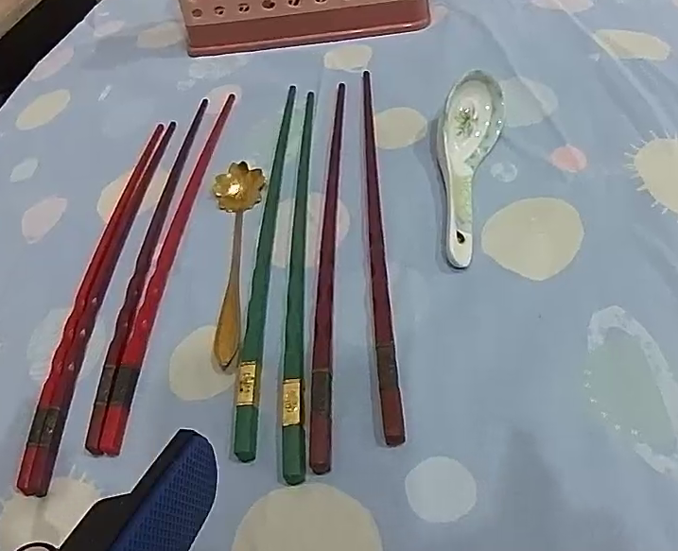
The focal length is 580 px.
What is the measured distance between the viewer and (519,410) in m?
0.199

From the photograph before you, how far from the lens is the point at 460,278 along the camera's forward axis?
242 mm

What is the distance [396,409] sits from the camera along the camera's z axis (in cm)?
20.5

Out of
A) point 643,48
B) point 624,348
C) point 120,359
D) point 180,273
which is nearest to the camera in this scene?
point 624,348

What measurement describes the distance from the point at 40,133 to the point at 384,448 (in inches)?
14.08

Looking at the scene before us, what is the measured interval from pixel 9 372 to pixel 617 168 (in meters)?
0.320

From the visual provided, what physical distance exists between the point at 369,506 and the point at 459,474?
0.032m

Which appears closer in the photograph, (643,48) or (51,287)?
(51,287)

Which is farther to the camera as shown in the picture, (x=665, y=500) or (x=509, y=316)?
(x=509, y=316)

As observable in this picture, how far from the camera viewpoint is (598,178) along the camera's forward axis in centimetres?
26.3

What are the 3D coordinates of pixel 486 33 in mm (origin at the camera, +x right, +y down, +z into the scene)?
(96, -166, 368)

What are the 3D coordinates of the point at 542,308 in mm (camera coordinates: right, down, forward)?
(81, 13, 224)

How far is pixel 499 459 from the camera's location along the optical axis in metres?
0.188

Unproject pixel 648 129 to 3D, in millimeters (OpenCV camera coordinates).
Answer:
(165, -81, 279)

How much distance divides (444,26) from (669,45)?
0.521ft

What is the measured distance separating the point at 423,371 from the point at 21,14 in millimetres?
630

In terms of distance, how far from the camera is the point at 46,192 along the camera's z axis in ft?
1.134

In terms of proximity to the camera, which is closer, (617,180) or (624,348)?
(624,348)

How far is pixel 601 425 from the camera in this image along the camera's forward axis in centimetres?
18.7

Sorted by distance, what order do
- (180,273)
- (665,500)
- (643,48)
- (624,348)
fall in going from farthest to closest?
(643,48)
(180,273)
(624,348)
(665,500)

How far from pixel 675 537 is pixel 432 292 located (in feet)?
0.443

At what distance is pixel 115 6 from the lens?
53.7 cm

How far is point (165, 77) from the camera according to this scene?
405 millimetres
